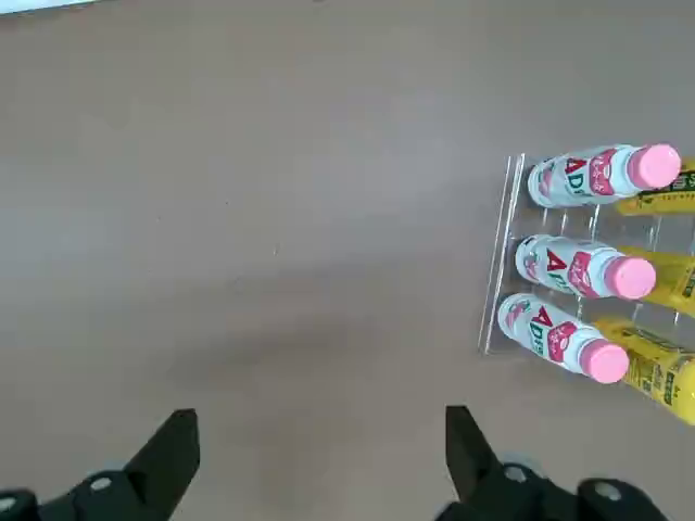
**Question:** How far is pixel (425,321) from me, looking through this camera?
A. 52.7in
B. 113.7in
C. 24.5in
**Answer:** C

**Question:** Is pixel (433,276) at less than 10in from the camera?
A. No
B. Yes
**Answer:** A

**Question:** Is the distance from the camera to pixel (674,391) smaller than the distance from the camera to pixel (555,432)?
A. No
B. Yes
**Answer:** B

